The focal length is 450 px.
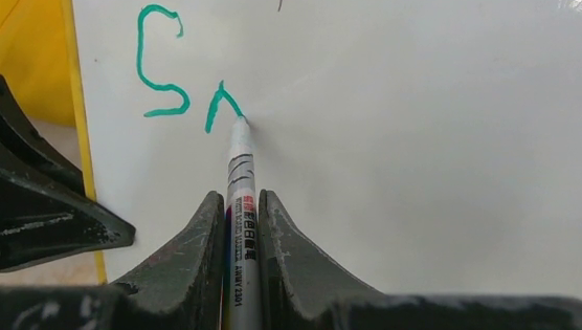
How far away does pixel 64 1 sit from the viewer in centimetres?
19.4

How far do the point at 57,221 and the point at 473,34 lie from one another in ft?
0.728

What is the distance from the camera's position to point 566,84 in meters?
0.167

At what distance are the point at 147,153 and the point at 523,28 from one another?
0.574 ft

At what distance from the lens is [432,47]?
6.72 inches

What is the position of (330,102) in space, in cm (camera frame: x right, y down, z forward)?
(1.6, -2.7, 19.2)

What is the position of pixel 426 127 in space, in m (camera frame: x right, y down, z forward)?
(0.055, -0.015, 0.187)

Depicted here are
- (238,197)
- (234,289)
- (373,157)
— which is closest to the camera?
(234,289)

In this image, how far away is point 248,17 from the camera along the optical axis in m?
0.181

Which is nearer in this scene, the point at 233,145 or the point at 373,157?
the point at 233,145

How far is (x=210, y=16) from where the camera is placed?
0.184 meters

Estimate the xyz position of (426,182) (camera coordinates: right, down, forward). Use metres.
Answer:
(0.058, 0.007, 0.199)

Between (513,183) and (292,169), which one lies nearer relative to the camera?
(513,183)

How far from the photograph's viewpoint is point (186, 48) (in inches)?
7.65

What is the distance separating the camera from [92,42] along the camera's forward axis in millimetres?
202

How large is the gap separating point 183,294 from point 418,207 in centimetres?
15.6

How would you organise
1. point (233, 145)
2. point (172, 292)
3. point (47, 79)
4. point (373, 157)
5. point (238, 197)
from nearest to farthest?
1. point (172, 292)
2. point (238, 197)
3. point (233, 145)
4. point (373, 157)
5. point (47, 79)

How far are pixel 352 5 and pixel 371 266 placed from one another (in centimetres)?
12.8

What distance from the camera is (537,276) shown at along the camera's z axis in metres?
0.209

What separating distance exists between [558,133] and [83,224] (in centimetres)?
23.0

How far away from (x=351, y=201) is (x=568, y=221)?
3.46 inches

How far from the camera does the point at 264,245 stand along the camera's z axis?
0.109m

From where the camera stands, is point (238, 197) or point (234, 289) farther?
point (238, 197)
